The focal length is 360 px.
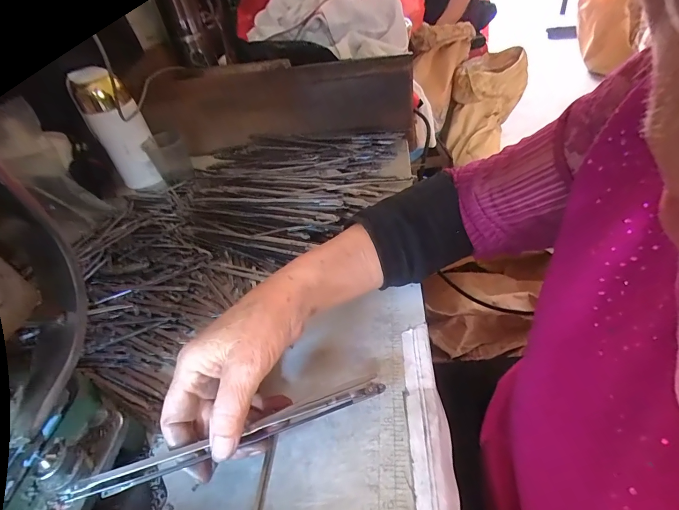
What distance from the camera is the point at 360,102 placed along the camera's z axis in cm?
56.2

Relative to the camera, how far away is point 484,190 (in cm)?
30.0

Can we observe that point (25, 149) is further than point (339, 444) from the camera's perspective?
Yes

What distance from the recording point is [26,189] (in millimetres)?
415

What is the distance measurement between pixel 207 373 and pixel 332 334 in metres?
0.115

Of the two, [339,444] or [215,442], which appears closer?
[215,442]

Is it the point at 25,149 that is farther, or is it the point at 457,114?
the point at 457,114

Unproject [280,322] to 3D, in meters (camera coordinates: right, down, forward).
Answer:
(-0.038, 0.044, 0.233)

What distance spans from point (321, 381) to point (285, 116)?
0.440 meters

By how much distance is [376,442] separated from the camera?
24.3cm

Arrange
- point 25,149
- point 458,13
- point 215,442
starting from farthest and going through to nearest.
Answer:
1. point 458,13
2. point 25,149
3. point 215,442

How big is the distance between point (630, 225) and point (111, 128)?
1.874ft

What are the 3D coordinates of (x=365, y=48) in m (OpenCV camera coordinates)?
(0.046, -0.361, 0.628)

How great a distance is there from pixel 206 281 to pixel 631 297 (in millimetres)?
346

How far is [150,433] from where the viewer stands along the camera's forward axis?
0.267 metres

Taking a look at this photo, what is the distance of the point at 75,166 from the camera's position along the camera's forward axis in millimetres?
491

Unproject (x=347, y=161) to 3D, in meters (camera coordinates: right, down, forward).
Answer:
(0.010, -0.128, 0.487)

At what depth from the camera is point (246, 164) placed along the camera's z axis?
0.520 metres

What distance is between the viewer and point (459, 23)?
5.024ft

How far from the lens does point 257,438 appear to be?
22.5cm

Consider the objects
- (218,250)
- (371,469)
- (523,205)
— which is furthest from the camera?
(218,250)

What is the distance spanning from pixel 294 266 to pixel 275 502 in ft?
0.495

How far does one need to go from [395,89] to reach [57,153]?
0.484m
